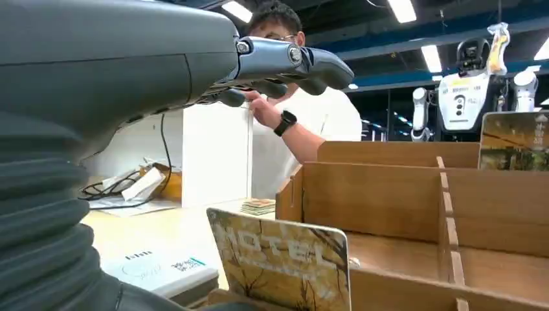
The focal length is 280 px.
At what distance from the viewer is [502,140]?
0.531 feet

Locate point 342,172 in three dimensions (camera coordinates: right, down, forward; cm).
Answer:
(4.7, 1.2, 20.8)

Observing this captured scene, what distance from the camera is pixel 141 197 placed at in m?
0.588

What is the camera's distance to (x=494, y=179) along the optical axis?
0.164m

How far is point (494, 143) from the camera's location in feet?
0.542

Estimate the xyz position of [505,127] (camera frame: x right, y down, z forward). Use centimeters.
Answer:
(13.2, -1.7, 15.9)

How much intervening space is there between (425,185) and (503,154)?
47 mm

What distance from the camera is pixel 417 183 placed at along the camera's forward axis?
186 millimetres

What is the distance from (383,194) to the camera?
0.648 feet

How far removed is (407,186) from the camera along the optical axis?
0.622ft

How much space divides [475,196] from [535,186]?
0.096 feet

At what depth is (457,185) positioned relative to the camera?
17.3cm

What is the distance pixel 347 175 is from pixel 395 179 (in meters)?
0.033

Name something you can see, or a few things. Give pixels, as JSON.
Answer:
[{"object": "card", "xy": [281, 262]}]
